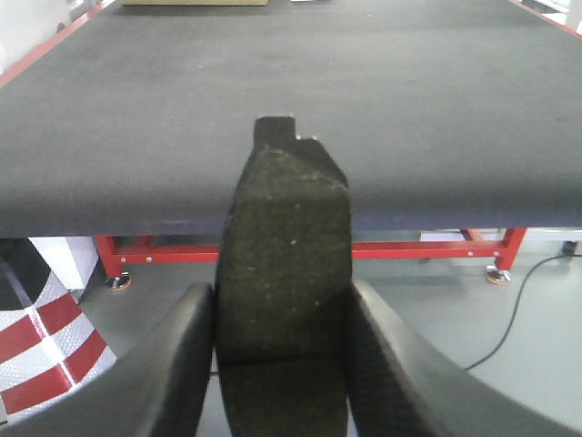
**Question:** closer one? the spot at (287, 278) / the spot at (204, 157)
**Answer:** the spot at (287, 278)

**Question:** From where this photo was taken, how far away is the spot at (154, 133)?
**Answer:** roughly 68.9 cm

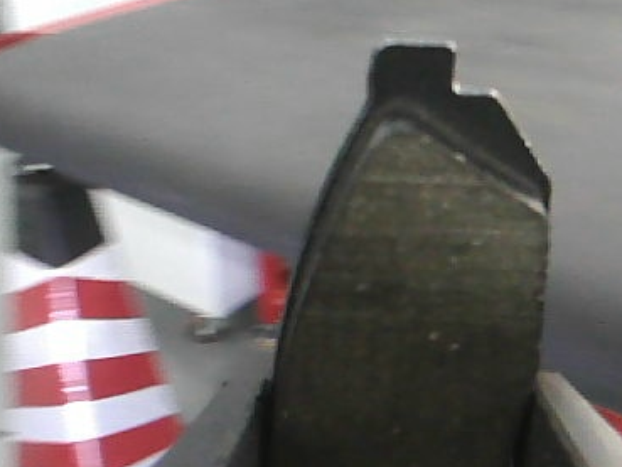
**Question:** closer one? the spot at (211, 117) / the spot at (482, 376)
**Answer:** the spot at (482, 376)

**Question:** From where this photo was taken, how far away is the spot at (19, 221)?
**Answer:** roughly 107.5 cm

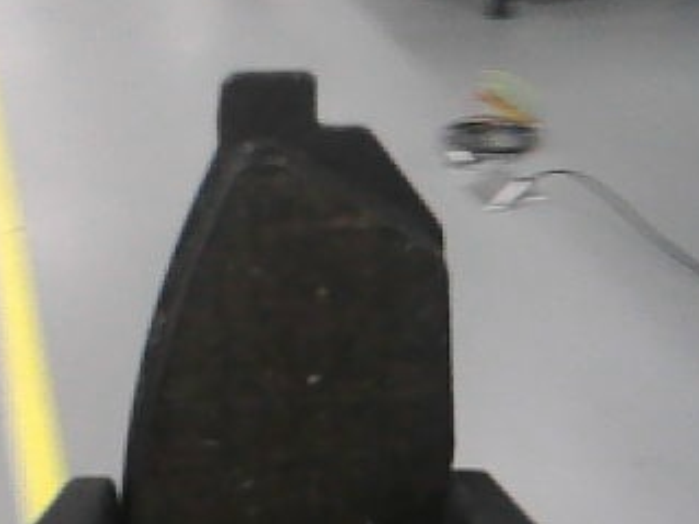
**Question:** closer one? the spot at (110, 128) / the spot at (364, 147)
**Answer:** the spot at (364, 147)

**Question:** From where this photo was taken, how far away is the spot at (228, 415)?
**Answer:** roughly 11.6 cm

